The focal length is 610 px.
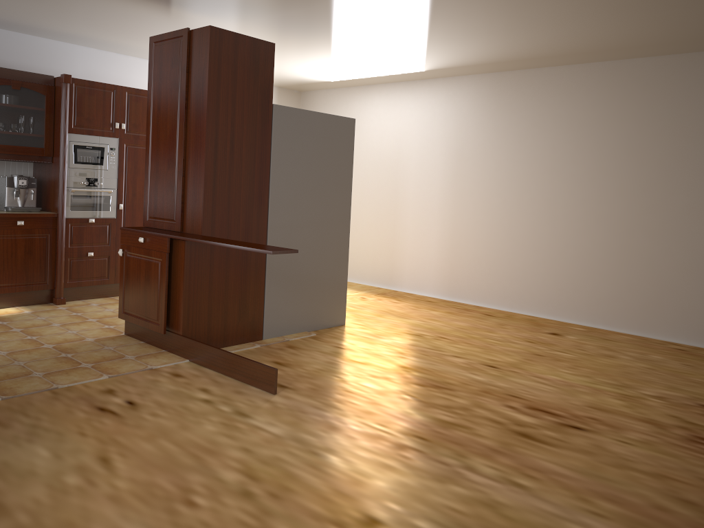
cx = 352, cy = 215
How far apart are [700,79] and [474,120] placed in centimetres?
215

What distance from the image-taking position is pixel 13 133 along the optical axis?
5209mm

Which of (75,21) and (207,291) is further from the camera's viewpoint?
(75,21)

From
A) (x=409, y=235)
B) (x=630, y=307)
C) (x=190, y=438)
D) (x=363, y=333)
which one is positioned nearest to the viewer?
(x=190, y=438)

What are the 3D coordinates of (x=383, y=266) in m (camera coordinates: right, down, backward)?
(0.39, 0.61, -7.32)

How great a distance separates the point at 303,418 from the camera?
10.0 feet

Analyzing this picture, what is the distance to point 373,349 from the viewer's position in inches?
175

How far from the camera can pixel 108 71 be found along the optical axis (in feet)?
20.5

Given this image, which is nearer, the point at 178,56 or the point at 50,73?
the point at 178,56

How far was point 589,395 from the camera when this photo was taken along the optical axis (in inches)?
143

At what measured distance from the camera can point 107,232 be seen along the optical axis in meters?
5.77

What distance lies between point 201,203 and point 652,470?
2.97 metres

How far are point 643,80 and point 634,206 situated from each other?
112cm

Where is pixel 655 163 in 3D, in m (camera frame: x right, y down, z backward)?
(2.65, -0.45, -5.30)

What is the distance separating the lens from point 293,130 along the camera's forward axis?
182 inches

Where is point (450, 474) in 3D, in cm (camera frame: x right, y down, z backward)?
(41, 108, -253)

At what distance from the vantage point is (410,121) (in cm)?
706

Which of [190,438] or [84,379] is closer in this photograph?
[190,438]

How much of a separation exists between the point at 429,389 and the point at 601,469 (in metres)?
1.16

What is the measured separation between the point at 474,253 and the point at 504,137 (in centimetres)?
125

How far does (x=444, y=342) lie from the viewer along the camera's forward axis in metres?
4.76

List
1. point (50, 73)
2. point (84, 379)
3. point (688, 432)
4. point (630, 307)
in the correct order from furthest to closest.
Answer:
1. point (50, 73)
2. point (630, 307)
3. point (84, 379)
4. point (688, 432)

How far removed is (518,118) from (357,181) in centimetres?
225
